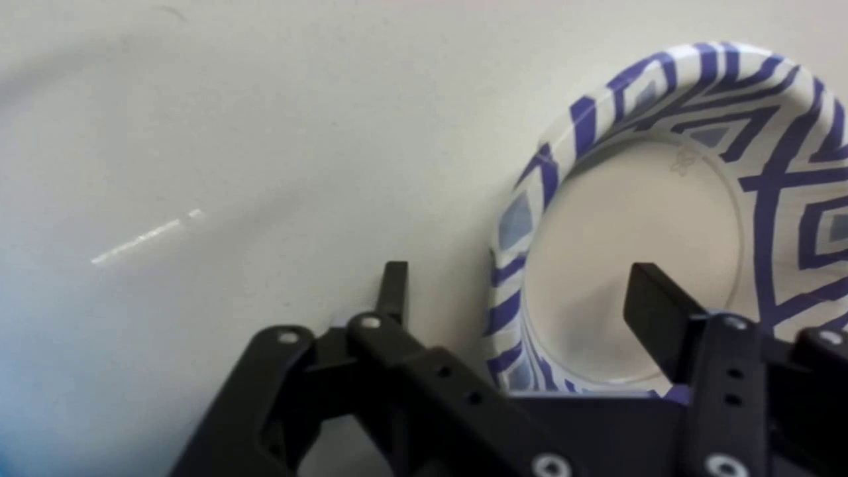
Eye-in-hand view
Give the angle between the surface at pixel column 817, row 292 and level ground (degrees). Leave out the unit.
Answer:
51
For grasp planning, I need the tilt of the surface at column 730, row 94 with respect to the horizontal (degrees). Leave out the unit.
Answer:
63
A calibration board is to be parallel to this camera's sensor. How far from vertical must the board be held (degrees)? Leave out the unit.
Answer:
71
